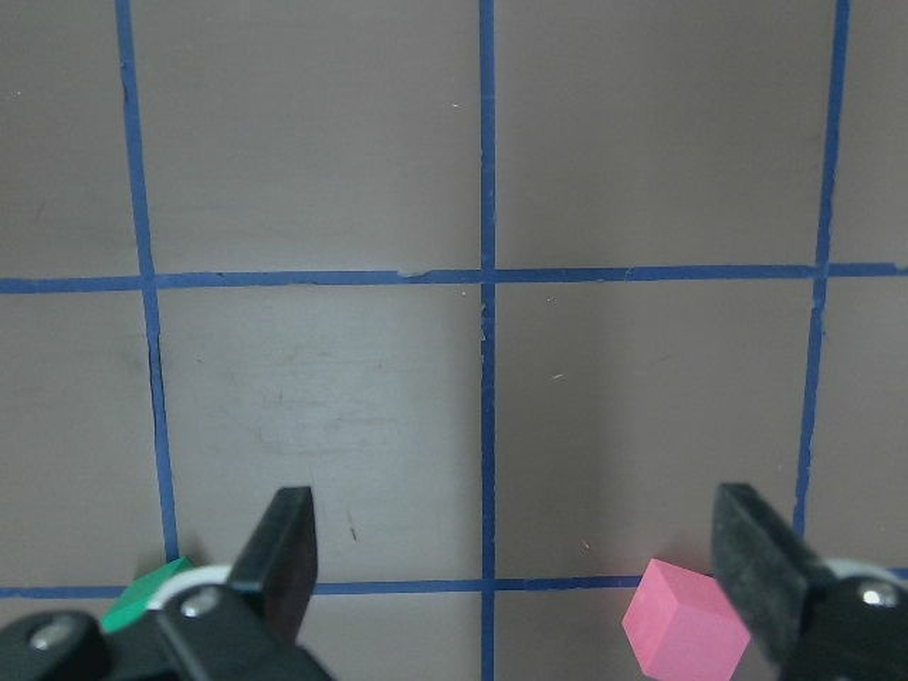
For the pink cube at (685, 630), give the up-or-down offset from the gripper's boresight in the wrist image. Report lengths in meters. Shift 0.216 m down to line up.
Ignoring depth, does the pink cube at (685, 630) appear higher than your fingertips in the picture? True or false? False.
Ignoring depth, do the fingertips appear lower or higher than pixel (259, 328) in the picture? In the picture, the fingertips appear lower than pixel (259, 328).
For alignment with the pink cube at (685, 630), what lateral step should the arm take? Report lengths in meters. My estimate is 0.132 m to the right.
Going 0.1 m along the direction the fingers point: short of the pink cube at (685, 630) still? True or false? True.
